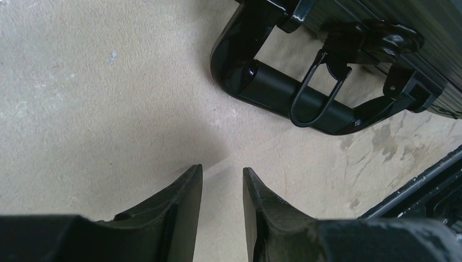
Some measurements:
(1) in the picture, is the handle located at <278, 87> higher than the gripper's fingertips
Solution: Yep
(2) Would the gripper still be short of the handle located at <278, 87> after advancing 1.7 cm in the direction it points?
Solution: Yep
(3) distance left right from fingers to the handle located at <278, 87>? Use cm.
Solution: 3.4 right
